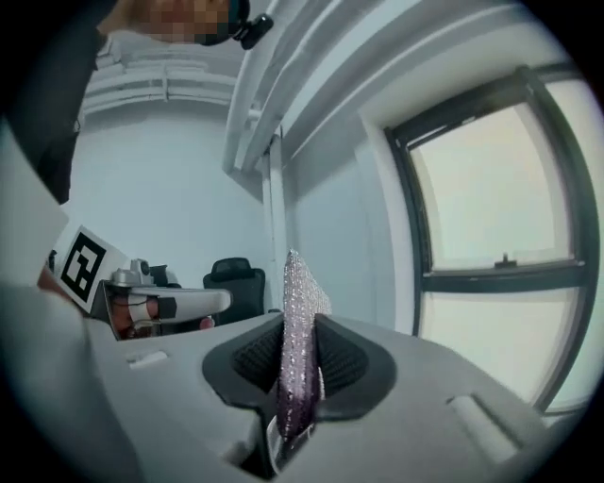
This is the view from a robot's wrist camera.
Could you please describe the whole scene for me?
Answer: This is a fisheye view of an indoor room with pale walls, exposed pipes near the ceiling and a large window on the right. In the foreground, dark gripper fingers hold a glittery, purplish and silver item. A dark office chair stands in the background, and a black-and-white square marker and part of a person are visible on the left.
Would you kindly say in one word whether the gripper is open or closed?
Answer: Closed
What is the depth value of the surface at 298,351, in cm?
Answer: 8.2 cm from the camera.
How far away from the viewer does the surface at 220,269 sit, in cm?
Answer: 103.9 cm.
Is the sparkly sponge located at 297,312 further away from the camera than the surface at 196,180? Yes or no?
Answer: no
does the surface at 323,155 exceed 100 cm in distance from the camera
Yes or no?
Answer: no
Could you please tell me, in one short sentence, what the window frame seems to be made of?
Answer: The window frame seems to be made of dark metal.
